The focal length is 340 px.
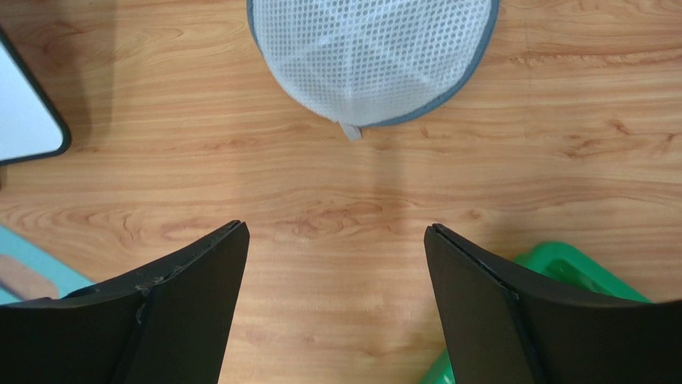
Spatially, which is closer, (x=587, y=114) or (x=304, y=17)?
(x=304, y=17)

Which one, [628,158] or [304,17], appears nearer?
[304,17]

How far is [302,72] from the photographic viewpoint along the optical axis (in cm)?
24.7

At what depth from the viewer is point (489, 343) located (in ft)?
0.282

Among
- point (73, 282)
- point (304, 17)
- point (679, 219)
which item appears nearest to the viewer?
point (304, 17)

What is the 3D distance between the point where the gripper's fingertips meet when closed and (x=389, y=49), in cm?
13.1

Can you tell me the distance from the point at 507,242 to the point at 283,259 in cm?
19.7

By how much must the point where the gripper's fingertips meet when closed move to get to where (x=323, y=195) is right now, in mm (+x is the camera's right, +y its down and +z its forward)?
(-11, -13, 162)

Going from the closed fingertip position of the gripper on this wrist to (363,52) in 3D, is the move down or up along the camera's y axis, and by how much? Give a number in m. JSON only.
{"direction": "up", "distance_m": 0.106}

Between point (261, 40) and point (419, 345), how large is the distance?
0.913 feet

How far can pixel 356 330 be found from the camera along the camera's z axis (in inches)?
11.93

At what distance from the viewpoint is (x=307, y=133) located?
0.316 metres

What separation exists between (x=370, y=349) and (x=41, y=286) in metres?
0.327

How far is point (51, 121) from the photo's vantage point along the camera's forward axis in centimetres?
29.4

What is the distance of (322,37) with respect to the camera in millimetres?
223

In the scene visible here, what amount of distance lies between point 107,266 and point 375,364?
0.270 m

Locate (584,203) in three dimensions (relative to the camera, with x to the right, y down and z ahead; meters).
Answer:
(0.210, 0.010, 0.287)

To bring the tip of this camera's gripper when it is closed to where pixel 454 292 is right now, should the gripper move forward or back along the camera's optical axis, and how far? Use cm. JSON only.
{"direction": "back", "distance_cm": 3.8}

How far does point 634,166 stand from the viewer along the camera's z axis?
28.4cm

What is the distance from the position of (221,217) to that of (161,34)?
0.626 feet

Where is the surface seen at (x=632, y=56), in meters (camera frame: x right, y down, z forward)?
(0.251, -0.114, 0.289)

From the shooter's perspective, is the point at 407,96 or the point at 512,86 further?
the point at 512,86

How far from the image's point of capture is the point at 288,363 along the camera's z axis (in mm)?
308

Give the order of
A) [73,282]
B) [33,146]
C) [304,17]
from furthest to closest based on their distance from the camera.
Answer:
[73,282]
[33,146]
[304,17]

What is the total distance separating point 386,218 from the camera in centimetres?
30.5

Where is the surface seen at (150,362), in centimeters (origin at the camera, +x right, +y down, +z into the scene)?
(-4.1, 3.8, 7.6)

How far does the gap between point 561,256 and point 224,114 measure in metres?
0.299
